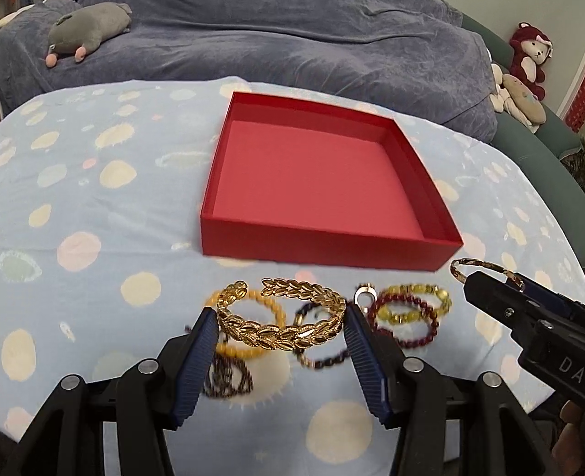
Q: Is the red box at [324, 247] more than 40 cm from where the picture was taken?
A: no
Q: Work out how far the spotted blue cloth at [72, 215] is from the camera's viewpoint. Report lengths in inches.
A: 8.9 in
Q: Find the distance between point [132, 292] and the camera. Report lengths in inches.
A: 7.8 in
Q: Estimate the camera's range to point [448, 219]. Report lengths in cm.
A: 26.5 cm
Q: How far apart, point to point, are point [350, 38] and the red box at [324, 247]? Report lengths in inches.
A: 49.9 in
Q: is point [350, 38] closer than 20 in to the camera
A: no
